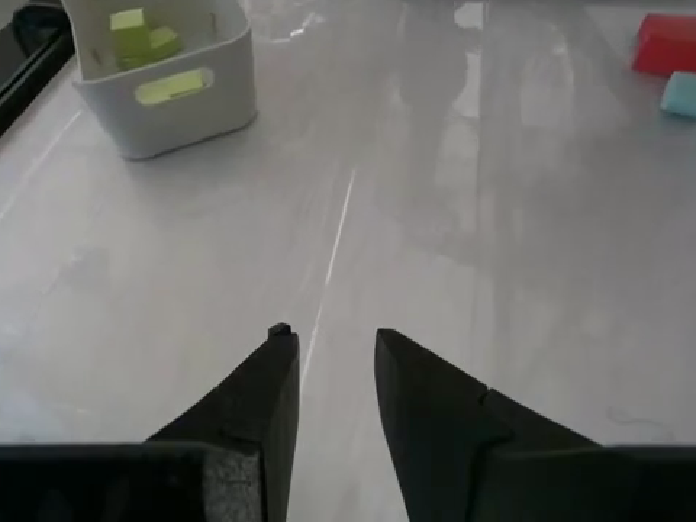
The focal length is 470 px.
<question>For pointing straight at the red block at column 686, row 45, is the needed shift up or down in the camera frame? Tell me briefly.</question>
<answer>Up, toward the red block at column 686, row 45.</answer>
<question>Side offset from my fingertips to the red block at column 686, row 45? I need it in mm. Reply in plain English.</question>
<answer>Roughly 292 mm right for the red block at column 686, row 45.</answer>
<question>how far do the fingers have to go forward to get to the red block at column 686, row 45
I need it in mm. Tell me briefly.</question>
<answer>Approx. 302 mm.</answer>
